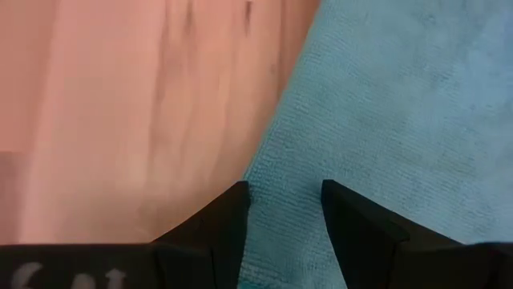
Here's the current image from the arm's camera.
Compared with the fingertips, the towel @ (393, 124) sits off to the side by 0.053 metres to the right.
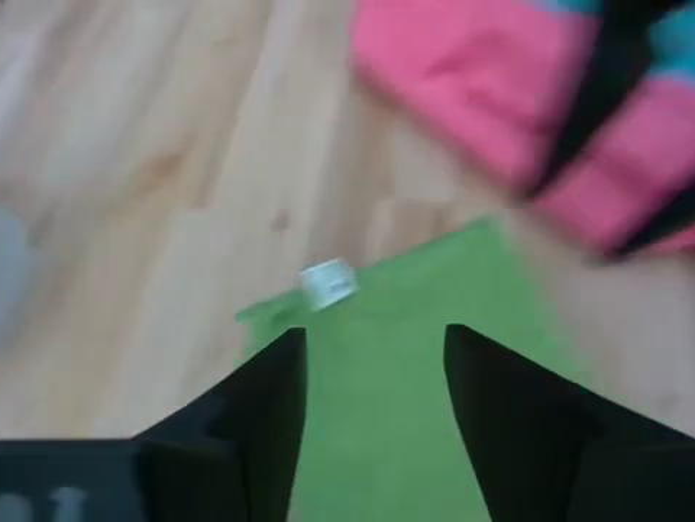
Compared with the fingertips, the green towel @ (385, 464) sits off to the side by 0.017 metres to the right.
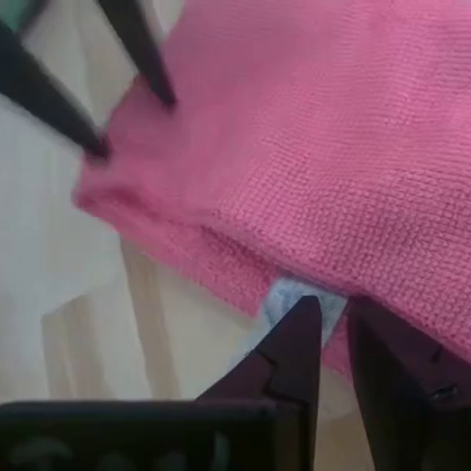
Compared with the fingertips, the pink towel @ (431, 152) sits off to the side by 0.023 metres to the right.
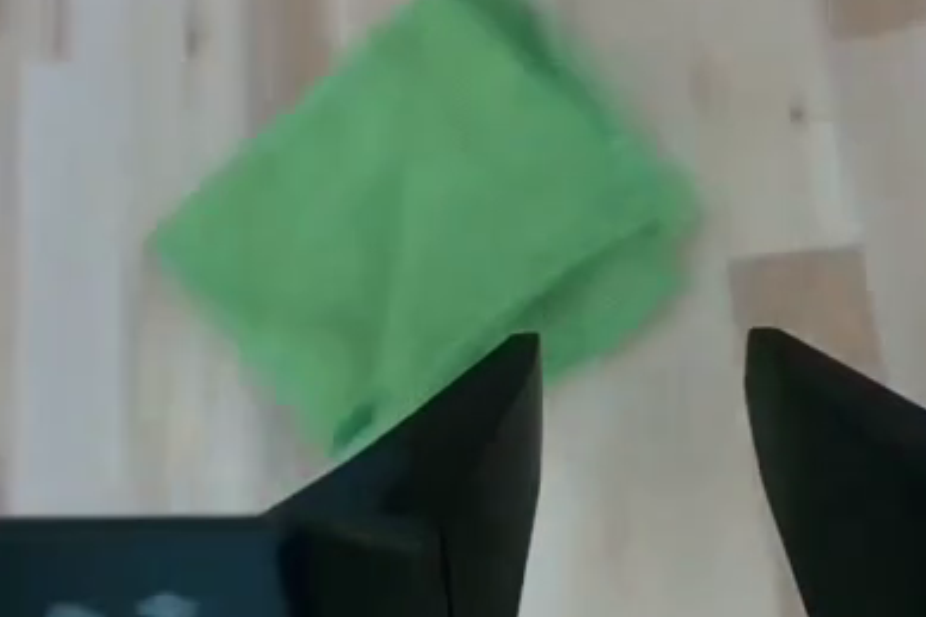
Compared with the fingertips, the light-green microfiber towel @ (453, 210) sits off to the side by 0.047 metres to the left.
